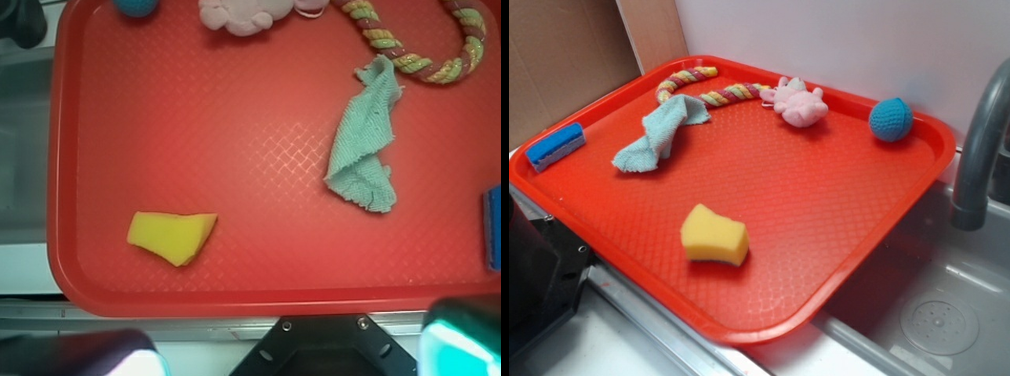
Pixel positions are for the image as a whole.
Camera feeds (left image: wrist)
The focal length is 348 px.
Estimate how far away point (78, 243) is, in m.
0.274
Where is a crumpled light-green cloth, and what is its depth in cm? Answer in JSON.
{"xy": [364, 144], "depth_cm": 23.8}
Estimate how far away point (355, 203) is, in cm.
27.9
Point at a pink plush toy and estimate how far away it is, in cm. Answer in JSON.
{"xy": [251, 5], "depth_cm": 25.7}
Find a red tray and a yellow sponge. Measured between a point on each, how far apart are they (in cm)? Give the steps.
Red tray: pixel (242, 285), depth ≈ 27.4 cm
Yellow sponge: pixel (172, 235), depth ≈ 25.6 cm
Gap in the image plane ≈ 6.3 cm
Depth gap = 27.4 - 25.6 = 1.8 cm
Straight-line distance = √(gap in the image plane² + depth gap²) = √(6.3² + 1.8²) = 6.6 cm
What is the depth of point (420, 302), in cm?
26.1
